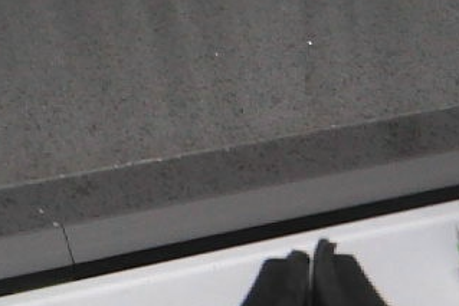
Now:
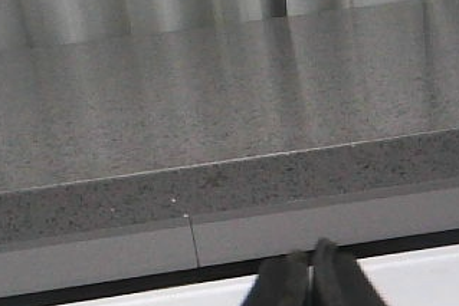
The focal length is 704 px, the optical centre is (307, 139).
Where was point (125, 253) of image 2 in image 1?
out of view
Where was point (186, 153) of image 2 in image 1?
[51, 156]
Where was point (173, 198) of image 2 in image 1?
[40, 209]
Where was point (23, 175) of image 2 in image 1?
out of view
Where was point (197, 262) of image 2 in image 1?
[72, 260]
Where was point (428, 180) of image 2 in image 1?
[301, 175]
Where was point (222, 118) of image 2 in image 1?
[88, 99]
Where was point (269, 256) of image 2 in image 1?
[146, 250]
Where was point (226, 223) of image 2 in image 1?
[99, 225]
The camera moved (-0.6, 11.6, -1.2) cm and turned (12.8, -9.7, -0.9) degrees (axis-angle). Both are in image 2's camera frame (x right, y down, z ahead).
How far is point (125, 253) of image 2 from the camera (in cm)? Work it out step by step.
In image 1: out of view, so can't triangulate
Depth by eye ≈ 53.1 cm
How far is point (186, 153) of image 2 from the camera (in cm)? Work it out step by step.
In image 1: (51, 156)
Lens distortion: small
Without the rotation = (51, 156) rotated by (-12.8, 9.7, 0.9) degrees = (173, 310)
Parallax in y = 310 - 153 = 157 px
Pixels from centre = 310 - 139 = 171 px
Depth = (focal length × move down - pixels from centre × move ahead) / parallax = (704 × 11.6 - 171 × (-1.2)) / 157 = (8166.4 - (-205.2)) / 157 = 8371.6 / 157 = 53.3 cm
